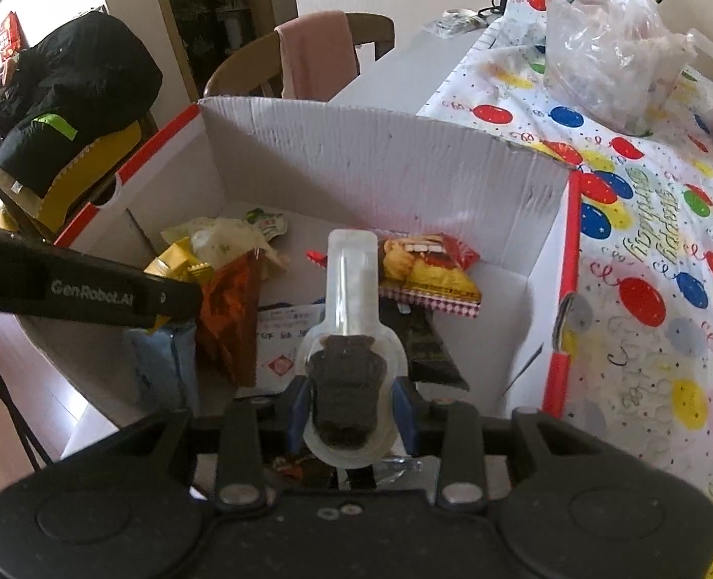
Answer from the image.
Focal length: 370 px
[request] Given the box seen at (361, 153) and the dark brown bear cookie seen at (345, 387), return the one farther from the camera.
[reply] The box is the more distant one.
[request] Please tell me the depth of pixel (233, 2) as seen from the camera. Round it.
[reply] The depth is 86 inches.
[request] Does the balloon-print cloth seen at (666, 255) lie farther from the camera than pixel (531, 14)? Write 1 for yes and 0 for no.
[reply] 0
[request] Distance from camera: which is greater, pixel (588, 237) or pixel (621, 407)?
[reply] Pixel (588, 237) is deeper.
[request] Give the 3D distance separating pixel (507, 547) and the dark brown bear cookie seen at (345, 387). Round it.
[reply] About 4 inches, straight-line.
